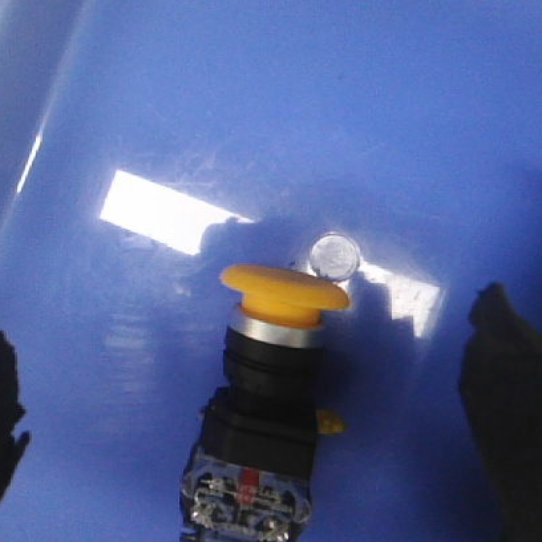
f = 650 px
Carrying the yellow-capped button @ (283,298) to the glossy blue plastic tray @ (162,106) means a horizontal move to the left in the frame.
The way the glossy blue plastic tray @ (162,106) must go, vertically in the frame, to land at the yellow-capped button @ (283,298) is down.
